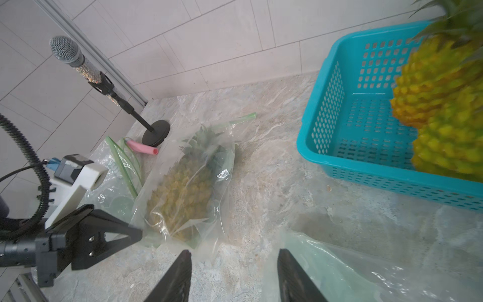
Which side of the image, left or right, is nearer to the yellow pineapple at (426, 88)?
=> right
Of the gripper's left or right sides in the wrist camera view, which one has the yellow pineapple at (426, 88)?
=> right
